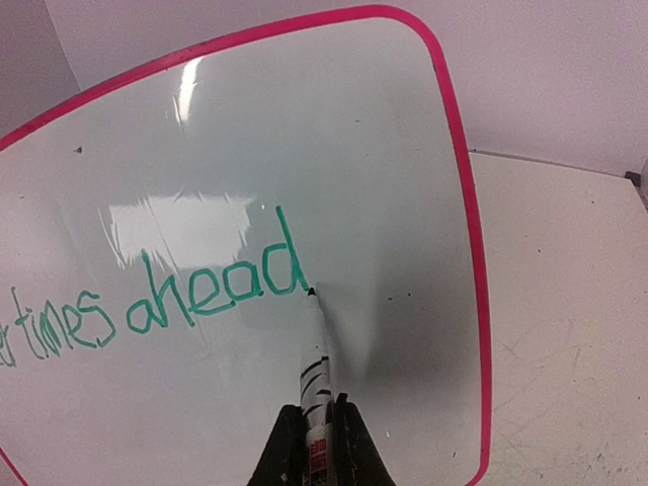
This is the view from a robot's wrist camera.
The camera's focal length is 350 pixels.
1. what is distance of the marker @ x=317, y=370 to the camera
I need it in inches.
Depth: 3.9 inches.
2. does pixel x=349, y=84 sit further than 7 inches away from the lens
no
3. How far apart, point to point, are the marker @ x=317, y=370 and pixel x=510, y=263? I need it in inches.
The distance is about 12.1 inches.
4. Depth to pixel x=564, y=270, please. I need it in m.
0.310 meters.
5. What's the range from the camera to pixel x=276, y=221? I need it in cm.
Its depth is about 13.4 centimeters.
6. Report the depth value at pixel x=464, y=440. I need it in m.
Somewhere near 0.161 meters.
